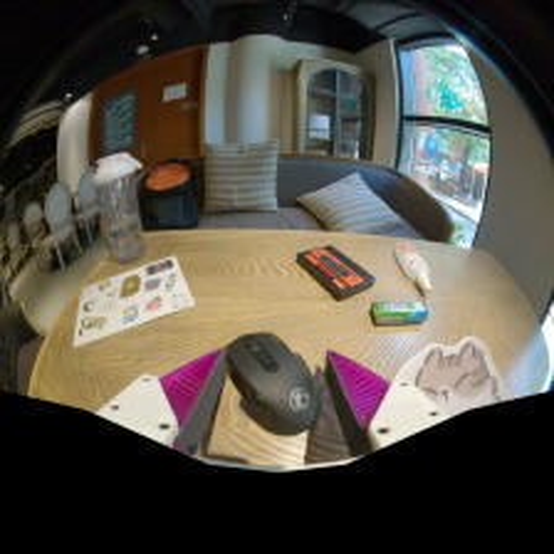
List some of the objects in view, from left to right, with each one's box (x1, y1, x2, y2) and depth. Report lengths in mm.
- sticker sheet: [74, 257, 195, 346], 308 mm
- clear plastic water bottle: [94, 153, 146, 265], 265 mm
- cat-shaped coaster: [96, 349, 225, 455], 77 mm
- black bag: [138, 158, 198, 230], 914 mm
- gray sofa: [188, 153, 453, 242], 1169 mm
- striped pillow: [203, 141, 279, 213], 1100 mm
- striped pillow: [297, 173, 401, 235], 1045 mm
- black red cassette tape: [297, 245, 376, 299], 325 mm
- cat-shaped coaster: [326, 351, 388, 455], 98 mm
- green battery pack: [371, 302, 428, 326], 257 mm
- white glue bottle: [393, 242, 433, 297], 352 mm

